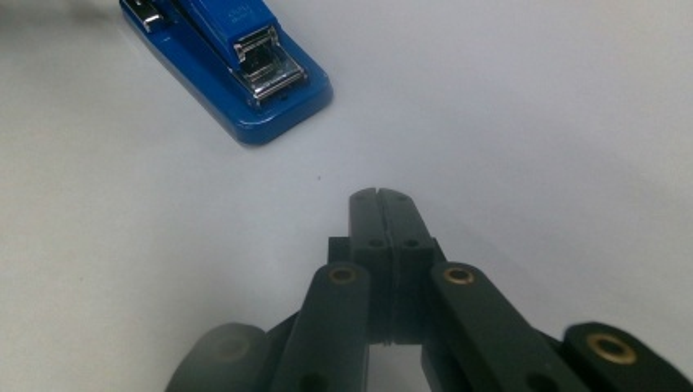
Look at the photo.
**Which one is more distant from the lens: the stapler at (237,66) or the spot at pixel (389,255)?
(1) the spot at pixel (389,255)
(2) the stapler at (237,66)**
2

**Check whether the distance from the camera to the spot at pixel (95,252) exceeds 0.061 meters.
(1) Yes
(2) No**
1

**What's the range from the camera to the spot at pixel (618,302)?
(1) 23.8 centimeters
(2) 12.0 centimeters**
2

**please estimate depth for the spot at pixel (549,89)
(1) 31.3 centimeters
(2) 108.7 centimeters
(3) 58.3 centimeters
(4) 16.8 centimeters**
4

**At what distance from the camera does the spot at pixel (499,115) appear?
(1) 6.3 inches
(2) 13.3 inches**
1

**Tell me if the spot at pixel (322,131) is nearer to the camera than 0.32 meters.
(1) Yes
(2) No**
1

